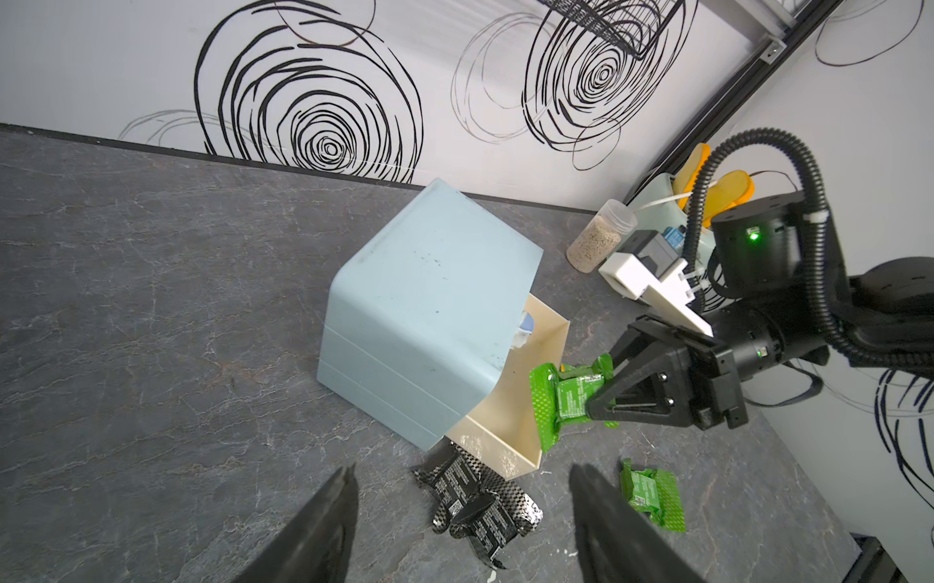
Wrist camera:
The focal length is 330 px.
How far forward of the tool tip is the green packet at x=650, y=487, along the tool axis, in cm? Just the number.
19.9
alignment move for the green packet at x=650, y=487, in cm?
right by 23.2 / down by 29.6
